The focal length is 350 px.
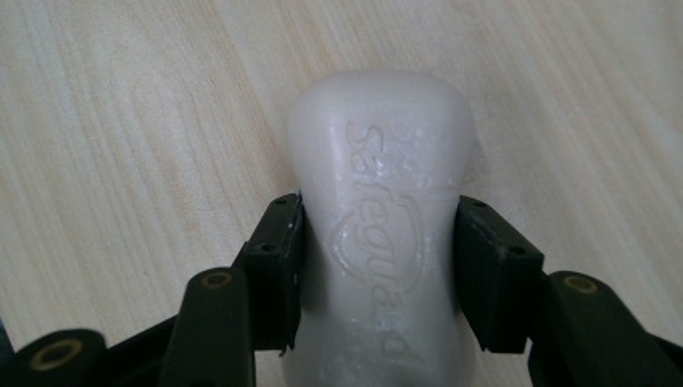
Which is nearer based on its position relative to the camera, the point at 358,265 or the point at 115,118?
the point at 358,265

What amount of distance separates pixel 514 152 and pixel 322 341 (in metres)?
0.091

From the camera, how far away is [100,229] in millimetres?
117

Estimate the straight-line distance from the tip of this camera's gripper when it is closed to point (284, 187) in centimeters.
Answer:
3.0

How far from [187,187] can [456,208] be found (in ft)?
0.284

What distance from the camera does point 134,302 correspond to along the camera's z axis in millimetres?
117

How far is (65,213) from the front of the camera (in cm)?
11.7

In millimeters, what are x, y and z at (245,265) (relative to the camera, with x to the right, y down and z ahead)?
(-18, 14, 68)

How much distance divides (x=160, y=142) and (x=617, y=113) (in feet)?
0.517

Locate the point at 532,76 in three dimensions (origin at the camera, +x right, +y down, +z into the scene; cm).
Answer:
(6.7, -4.1, 12.0)

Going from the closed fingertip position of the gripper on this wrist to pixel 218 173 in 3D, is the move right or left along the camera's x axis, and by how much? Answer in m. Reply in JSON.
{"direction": "left", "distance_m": 0.050}

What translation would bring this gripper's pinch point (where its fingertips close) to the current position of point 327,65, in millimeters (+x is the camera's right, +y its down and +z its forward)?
(-13, -52, 7)

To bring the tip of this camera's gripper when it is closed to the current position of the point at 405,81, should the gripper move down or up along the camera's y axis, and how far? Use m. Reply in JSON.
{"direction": "up", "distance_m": 0.034}

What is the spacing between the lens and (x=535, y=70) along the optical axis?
12.0cm

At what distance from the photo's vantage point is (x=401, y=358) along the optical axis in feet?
0.220

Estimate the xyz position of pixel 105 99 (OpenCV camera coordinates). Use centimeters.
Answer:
(-8.0, -3.2, 11.8)

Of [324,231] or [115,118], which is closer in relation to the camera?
[324,231]

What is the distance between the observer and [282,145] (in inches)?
4.66

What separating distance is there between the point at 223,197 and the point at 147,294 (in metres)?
0.041

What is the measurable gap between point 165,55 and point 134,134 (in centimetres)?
2.9

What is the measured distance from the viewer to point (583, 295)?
0.060 metres

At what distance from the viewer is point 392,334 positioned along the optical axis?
0.221ft

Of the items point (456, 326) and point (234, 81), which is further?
point (234, 81)

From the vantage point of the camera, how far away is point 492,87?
120mm
